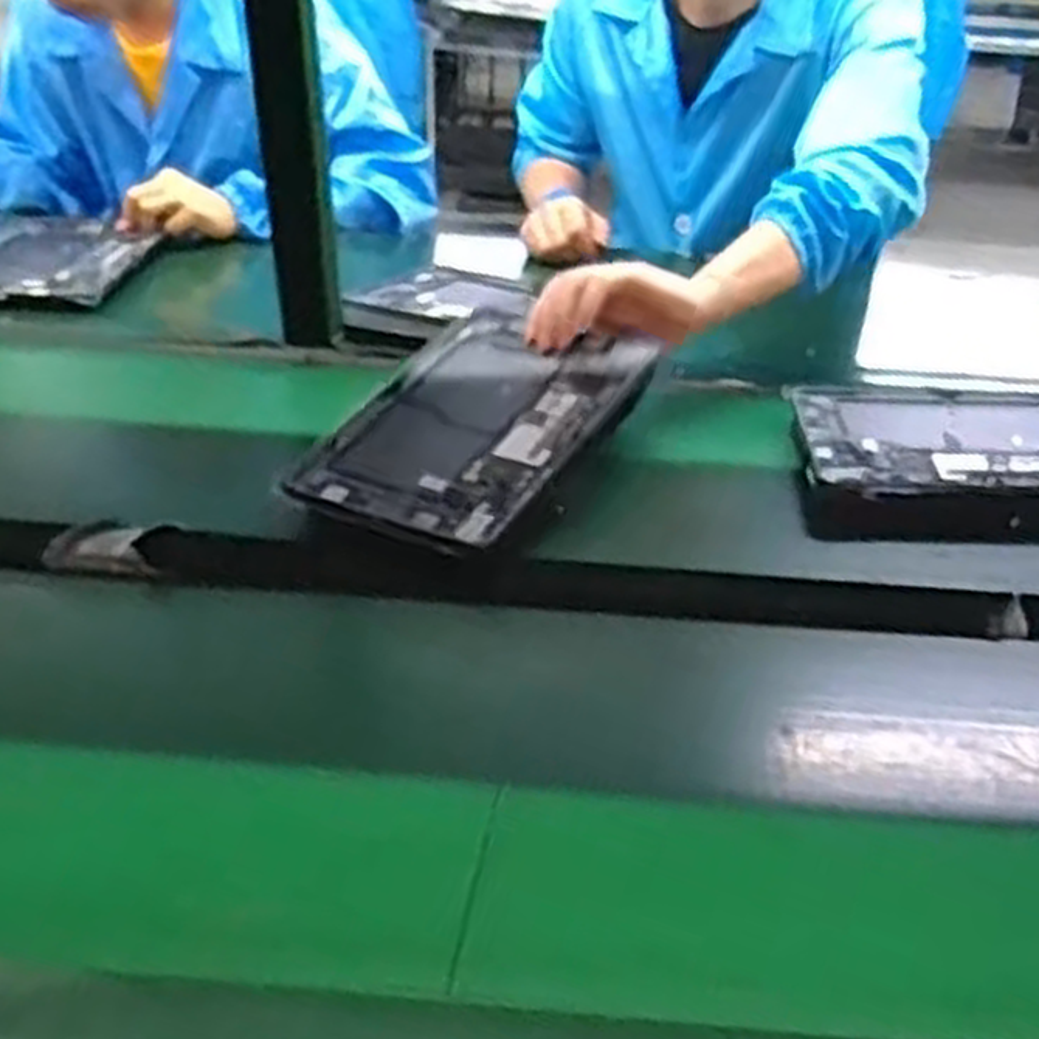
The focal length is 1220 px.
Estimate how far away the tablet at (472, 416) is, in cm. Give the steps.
Edges: (283, 490), (662, 349)
True size ≈ 29.0 cm
Apparent size = √((662 - 283)² + (490 - 349)²) = 404 px
Distance = focal length · true size / apparent size = 1220 · 29.0 / 404 = 87.6 cm
